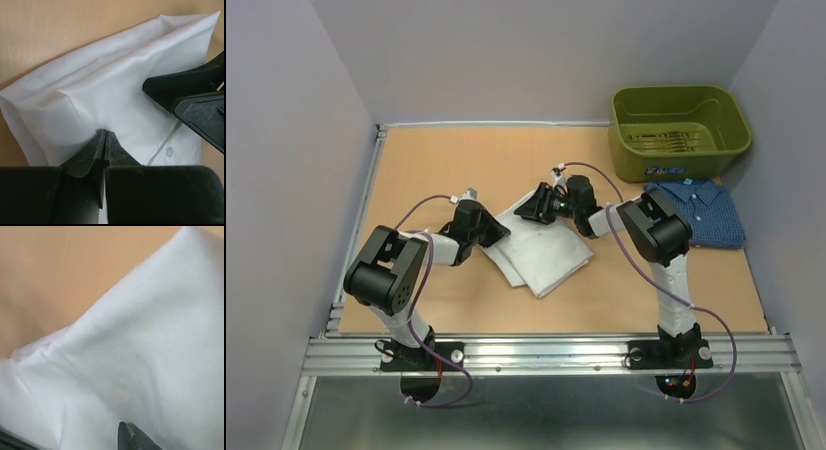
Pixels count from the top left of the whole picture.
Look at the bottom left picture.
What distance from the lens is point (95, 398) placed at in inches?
6.23

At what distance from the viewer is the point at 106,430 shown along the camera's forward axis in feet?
0.510

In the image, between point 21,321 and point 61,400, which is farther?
point 21,321

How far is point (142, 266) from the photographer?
123 millimetres

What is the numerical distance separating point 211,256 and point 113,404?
2.53 inches

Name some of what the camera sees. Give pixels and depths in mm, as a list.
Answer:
- white cloth (210, 366): 107 mm

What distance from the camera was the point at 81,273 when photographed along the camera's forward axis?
0.637 feet

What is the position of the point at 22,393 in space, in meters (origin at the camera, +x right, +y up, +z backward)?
(-0.041, -0.025, -0.192)

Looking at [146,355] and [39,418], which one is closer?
[146,355]

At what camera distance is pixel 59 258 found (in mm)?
213

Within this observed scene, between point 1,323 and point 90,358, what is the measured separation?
14.9 centimetres

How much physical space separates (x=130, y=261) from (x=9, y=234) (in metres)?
0.136

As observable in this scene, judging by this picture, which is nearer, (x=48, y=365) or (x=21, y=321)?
(x=48, y=365)

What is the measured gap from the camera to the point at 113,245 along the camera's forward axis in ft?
0.566

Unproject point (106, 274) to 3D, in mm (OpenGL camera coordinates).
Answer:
(-3, 25, -178)

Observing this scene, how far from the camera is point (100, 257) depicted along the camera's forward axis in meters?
0.182

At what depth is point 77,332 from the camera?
0.478ft

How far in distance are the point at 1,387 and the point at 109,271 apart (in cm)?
7.5
